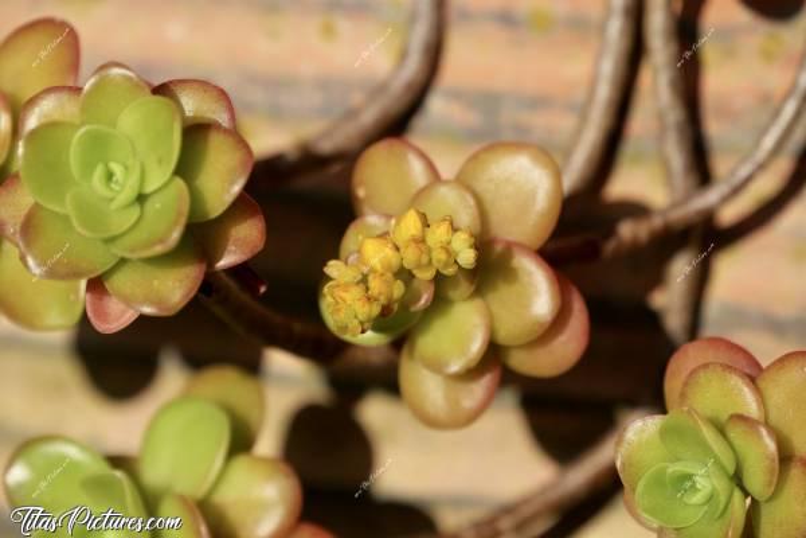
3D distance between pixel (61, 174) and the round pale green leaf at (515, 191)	8 centimeters
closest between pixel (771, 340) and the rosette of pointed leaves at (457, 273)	The rosette of pointed leaves at (457, 273)
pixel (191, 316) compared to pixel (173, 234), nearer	Pixel (173, 234)
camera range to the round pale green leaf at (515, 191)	30 centimeters
